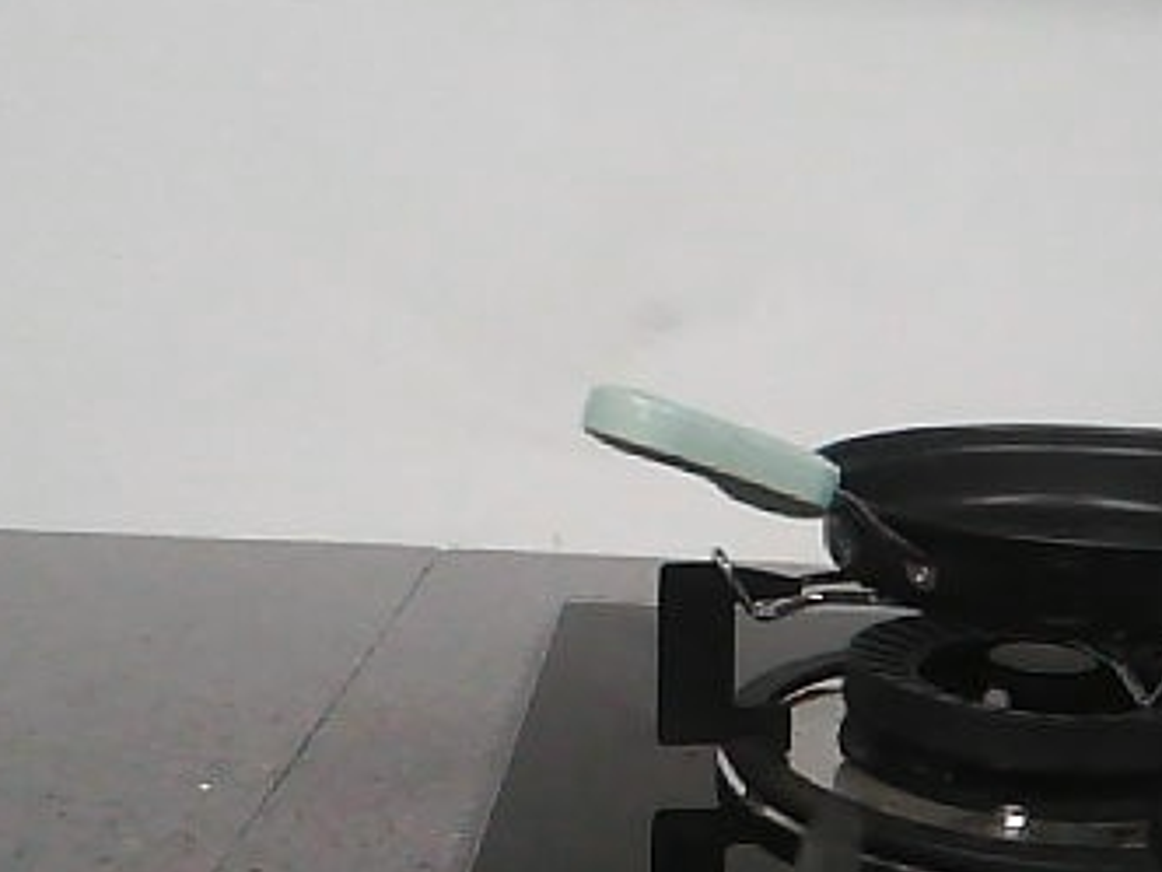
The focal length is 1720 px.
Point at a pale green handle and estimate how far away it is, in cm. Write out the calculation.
Location: (768, 471)
Edge pixels: (586, 400), (833, 499)
Span in pixels = √((833 − 586)² + (499 − 400)²) = 266 px
Physical span ≈ 6.3 cm
Distance = focal length × physical span ÷ span in pixels = 1720 × 6.3 ÷ 266 = 40.7 cm
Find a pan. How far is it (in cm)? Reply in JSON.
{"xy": [1156, 569], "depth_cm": 39.1}
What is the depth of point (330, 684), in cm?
54.7
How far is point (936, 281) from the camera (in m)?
0.70
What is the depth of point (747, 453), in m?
0.40
